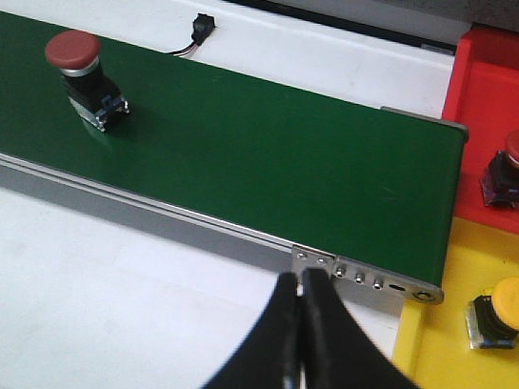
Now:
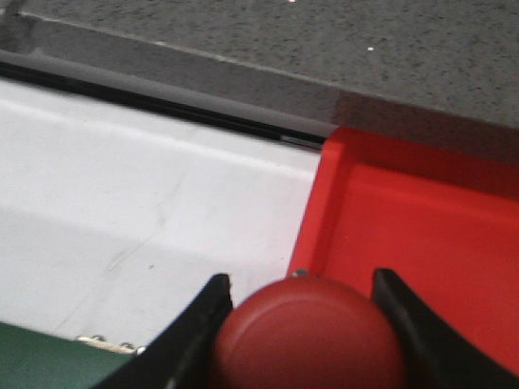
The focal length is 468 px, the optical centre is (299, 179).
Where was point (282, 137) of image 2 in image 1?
[422, 45]
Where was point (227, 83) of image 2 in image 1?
out of view
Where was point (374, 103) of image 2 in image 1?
[503, 0]
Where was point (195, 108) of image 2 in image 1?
[365, 24]
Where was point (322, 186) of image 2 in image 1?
[461, 60]
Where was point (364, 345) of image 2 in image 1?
moved
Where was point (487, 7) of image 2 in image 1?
out of view
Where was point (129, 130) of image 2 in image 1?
[322, 35]
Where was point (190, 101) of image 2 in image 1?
[364, 18]
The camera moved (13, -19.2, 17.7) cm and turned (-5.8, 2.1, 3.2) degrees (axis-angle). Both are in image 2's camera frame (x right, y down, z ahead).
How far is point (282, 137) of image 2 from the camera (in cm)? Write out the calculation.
In image 1: (422, 45)
Lens distortion: small
Corrected for the turn = (422, 45) rotated by (5.8, -2.1, -3.2) degrees = (399, -13)
Parallax in y = -13 - 137 = -150 px
Pixels from centre = -13 - 179 = -192 px
Depth = (focal length · move down - pixels from centre · move ahead) / parallax = (468 · (-19.2) - (-192) · 17.7) / (-150) = (-8985.6 - (-3398.4)) / (-150) = -5587.2 / (-150) = 37.2 cm
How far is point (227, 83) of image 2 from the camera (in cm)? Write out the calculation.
In image 1: out of view, so can't triangulate
Depth by eye ≈ 30.7 cm
